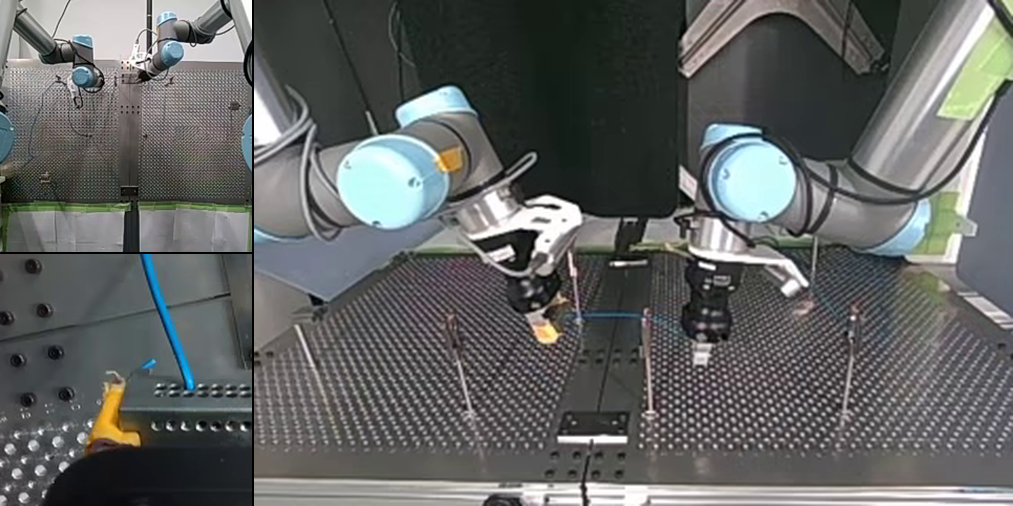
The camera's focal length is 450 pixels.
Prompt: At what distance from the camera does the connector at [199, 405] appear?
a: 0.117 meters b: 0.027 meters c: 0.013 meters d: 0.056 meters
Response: a

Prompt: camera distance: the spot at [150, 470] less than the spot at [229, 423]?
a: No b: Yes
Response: b

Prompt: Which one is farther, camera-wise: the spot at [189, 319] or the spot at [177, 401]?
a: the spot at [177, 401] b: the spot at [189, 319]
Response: b

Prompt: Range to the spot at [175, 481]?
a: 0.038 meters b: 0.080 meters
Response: b

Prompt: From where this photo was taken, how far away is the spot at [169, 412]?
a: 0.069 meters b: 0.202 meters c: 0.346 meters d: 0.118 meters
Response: d

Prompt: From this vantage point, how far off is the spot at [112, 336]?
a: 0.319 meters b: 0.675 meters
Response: a

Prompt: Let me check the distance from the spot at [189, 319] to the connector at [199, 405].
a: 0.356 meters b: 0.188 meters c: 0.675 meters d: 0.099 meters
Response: b

